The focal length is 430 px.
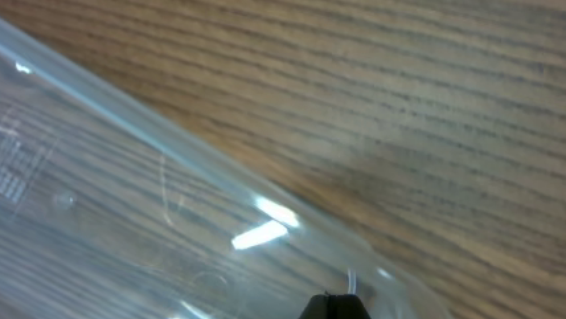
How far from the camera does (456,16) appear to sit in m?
0.19

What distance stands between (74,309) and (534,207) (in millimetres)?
221

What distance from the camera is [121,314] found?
213 mm

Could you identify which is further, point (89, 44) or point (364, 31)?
point (89, 44)

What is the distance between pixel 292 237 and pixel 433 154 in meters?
0.07

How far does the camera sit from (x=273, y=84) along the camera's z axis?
0.20m

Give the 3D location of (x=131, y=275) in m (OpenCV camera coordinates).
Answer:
(-0.072, 0.056, 0.213)

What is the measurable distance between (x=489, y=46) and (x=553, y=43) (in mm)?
28

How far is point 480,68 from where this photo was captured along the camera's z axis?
0.19 meters

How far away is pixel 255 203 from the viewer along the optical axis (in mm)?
203

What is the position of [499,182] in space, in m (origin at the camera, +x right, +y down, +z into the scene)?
(0.096, 0.010, 0.182)

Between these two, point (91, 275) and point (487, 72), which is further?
point (91, 275)

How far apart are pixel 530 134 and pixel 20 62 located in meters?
0.25

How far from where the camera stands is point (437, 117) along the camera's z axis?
189mm

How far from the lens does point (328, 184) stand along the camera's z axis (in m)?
0.20

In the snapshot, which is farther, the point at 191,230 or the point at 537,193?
the point at 191,230

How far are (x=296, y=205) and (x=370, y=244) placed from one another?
0.125ft

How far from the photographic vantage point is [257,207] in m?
0.20

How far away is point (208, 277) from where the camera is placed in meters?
0.20

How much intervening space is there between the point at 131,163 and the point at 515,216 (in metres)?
0.18

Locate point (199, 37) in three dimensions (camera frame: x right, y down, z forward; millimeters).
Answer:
(-40, -59, 213)
